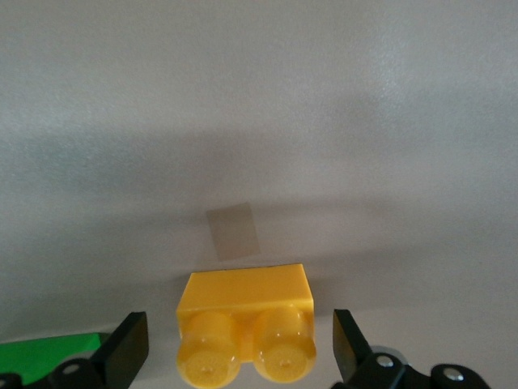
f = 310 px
Q: The green brick closer than 50 mm to the fingertips? Return a boolean.
A: false
Q: The block closer than 28 mm to the fingertips? Return a boolean.
A: true
